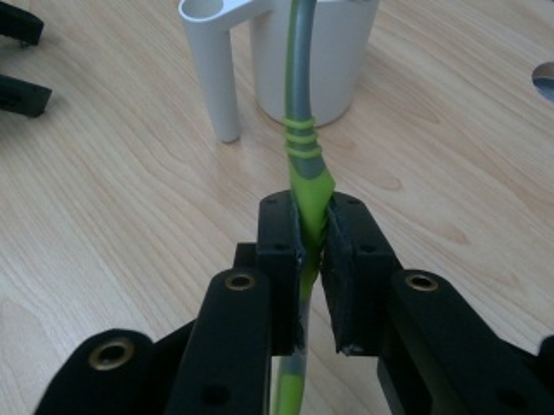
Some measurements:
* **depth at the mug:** 21.2 cm
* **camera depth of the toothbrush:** 9.4 cm
